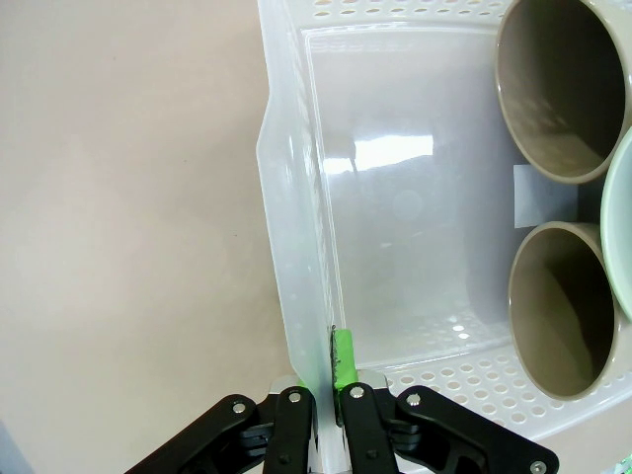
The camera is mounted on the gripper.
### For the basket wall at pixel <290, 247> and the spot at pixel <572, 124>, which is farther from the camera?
The spot at pixel <572, 124>.

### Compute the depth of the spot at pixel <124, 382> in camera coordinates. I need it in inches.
9.3 inches.

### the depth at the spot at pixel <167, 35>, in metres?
0.177 metres.

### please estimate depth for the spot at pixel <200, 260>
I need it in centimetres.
20.8 centimetres.

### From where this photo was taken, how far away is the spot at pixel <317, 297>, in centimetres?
10.9 centimetres.

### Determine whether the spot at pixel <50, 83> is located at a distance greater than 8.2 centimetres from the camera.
Yes.

